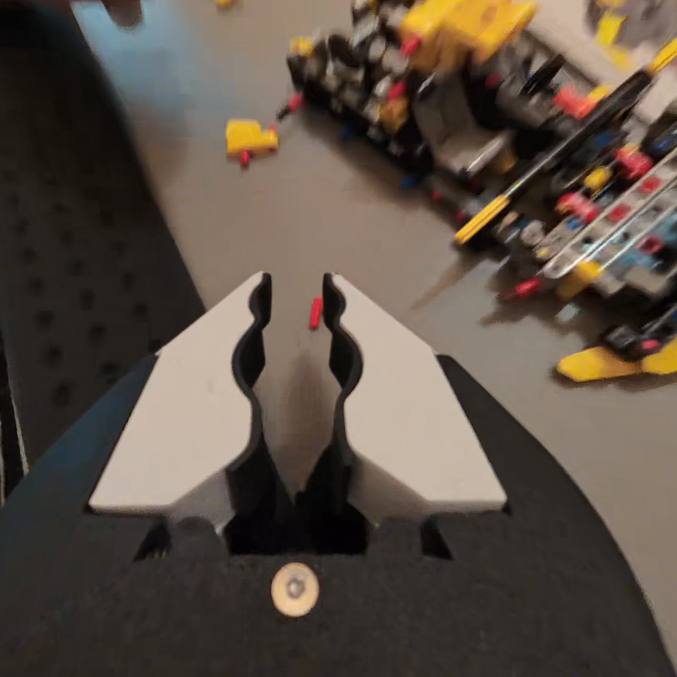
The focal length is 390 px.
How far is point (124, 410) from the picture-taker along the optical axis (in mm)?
77

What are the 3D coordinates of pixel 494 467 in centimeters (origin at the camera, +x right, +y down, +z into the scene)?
(2.7, 2.2, 7.3)

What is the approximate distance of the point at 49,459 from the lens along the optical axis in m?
0.07

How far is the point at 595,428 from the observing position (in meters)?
0.17

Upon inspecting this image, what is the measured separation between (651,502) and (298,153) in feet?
0.74

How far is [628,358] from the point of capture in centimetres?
16.4

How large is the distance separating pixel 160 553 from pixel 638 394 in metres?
0.18

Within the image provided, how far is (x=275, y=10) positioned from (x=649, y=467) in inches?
12.91

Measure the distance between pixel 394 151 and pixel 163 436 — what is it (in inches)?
7.06

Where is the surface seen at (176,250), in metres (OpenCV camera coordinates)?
(-0.092, -0.050, 0.210)

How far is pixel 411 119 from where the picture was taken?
0.597 ft

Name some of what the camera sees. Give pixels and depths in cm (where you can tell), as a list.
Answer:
- lego model [544,154]: 15.6 cm
- small red pin [315,313]

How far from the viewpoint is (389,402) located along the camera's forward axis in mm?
84

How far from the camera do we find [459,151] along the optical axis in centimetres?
18.8

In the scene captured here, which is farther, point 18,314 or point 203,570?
point 18,314

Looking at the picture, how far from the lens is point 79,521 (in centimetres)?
5.9

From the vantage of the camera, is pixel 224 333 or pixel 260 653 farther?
pixel 224 333
